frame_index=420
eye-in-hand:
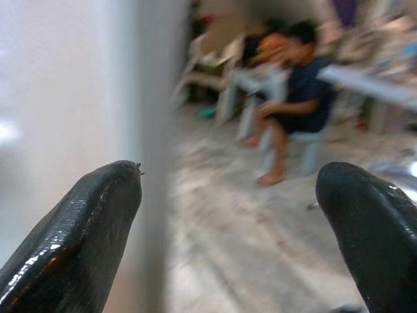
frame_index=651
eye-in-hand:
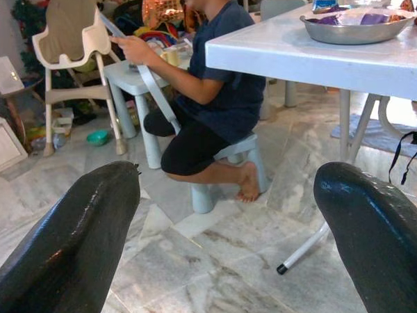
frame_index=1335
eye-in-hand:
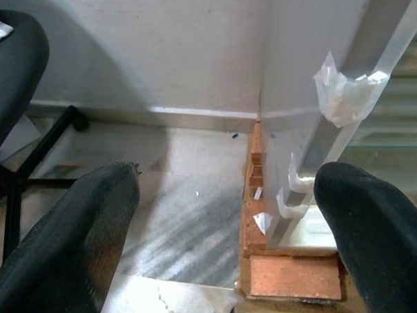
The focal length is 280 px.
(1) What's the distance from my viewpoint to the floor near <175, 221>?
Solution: 82.5 cm
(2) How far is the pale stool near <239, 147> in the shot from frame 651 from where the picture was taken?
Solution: 106.3 cm
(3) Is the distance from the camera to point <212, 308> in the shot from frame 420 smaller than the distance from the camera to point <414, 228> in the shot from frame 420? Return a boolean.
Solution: false
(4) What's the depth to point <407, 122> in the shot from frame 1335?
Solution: 34.9 cm
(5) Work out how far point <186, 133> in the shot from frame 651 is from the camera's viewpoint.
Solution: 98.2 cm
